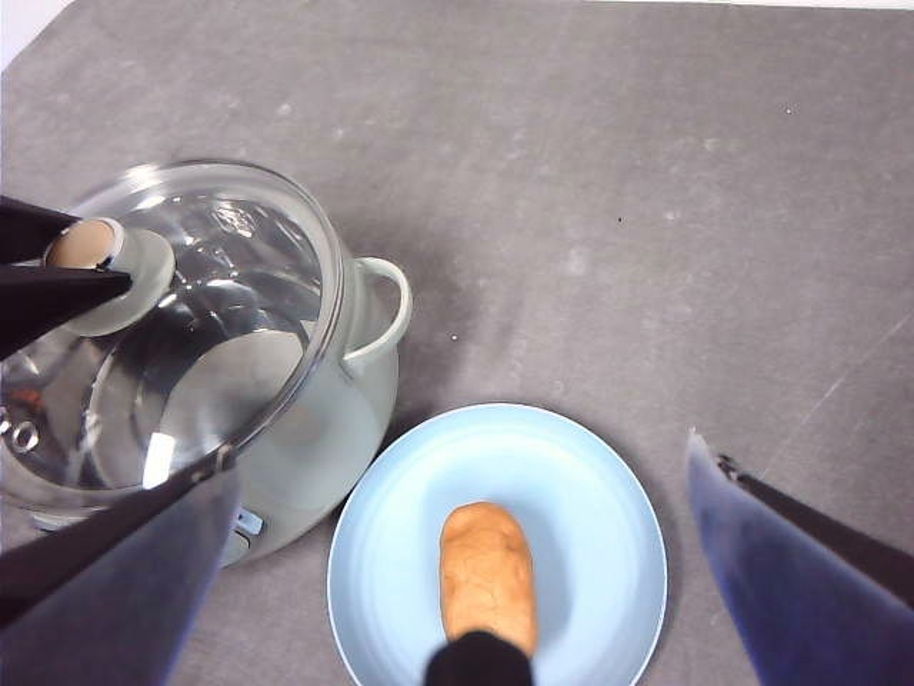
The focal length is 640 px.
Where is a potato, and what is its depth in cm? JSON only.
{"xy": [486, 570], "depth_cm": 34.4}
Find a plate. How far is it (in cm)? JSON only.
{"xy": [571, 488], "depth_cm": 41.5}
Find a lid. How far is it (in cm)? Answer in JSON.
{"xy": [187, 345], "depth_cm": 49.2}
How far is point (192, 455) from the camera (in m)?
0.43
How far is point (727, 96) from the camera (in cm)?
57.7
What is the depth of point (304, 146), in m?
0.64
